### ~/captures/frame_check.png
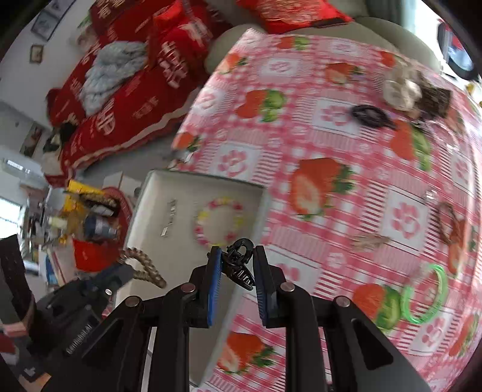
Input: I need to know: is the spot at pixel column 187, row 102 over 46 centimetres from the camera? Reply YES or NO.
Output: YES.
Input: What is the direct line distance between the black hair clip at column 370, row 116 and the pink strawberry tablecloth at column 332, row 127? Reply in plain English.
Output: As the crow flies, the black hair clip at column 370, row 116 to the pink strawberry tablecloth at column 332, row 127 is 6.8 centimetres.
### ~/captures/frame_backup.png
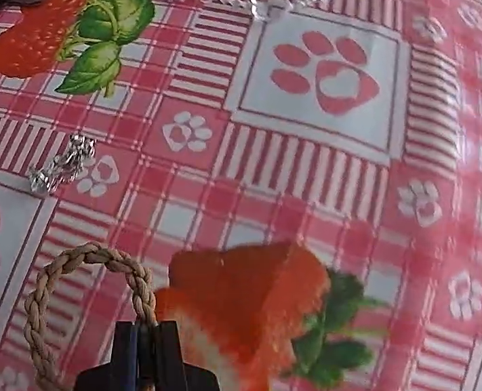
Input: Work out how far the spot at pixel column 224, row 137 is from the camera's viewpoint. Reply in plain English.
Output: As far as I can tell, the spot at pixel column 224, row 137 is 16.6 centimetres from the camera.
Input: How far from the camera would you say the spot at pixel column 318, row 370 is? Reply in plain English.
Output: The z-distance from the camera to the spot at pixel column 318, row 370 is 13.6 centimetres.
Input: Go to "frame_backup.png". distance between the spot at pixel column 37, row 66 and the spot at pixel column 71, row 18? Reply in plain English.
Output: In the real scene, the spot at pixel column 37, row 66 and the spot at pixel column 71, row 18 are separated by 3.4 centimetres, point to point.
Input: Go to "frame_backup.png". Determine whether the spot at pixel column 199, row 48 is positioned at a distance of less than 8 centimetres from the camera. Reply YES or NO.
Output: NO.
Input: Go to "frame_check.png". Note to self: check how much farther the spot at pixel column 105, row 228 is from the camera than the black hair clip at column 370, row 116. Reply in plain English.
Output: How much farther the spot at pixel column 105, row 228 is than the black hair clip at column 370, row 116 from the camera: 38.0 centimetres.
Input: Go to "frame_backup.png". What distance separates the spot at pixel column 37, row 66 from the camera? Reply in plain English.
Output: The distance between the lens and the spot at pixel column 37, row 66 is 17.9 centimetres.
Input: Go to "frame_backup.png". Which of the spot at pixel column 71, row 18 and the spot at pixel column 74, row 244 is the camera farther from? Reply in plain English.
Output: Of the spot at pixel column 71, row 18 and the spot at pixel column 74, row 244, the camera is farther from the spot at pixel column 71, row 18.
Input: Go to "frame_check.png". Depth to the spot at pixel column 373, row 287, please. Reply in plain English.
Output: Along the camera's viewing axis, the spot at pixel column 373, row 287 is 15.4 centimetres out.
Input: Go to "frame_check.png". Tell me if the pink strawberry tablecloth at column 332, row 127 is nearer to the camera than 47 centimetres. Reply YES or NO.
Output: YES.
